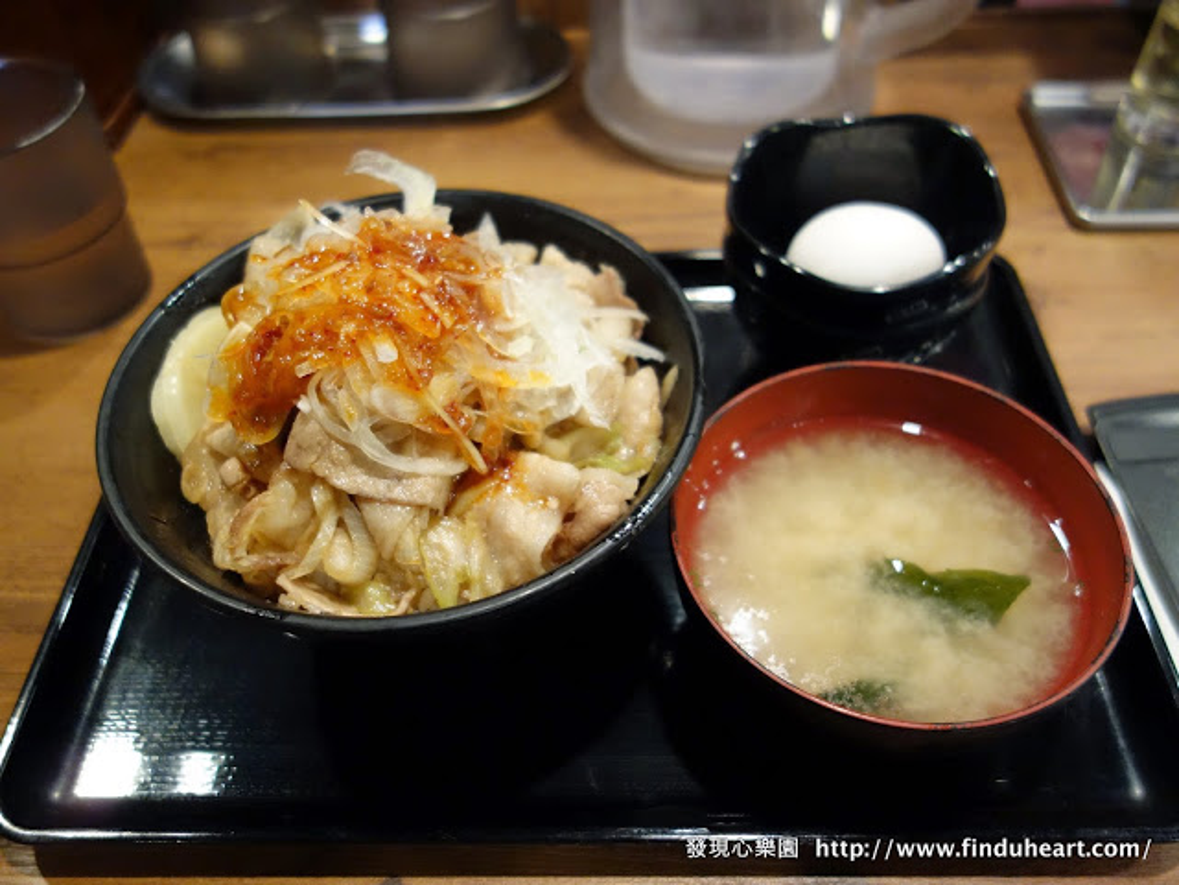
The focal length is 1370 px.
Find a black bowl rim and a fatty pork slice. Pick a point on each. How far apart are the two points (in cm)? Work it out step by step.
Black bowl rim: at (444, 614), depth ≈ 32.2 cm
Fatty pork slice: at (360, 469), depth ≈ 35.2 cm
Difference in the image plane ≈ 4.2 cm
Depth difference = 35.2 - 32.2 = 3.0 cm
Distance = √(difference in the image plane² + depth difference²) = √(4.2² + 3.0²) = 5.2 cm
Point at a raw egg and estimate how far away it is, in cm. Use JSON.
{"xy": [868, 246], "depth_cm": 44.8}
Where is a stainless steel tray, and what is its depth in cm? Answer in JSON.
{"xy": [349, 80], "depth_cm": 63.7}
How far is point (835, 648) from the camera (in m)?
0.361
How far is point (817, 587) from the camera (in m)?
0.373
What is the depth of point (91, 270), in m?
0.497
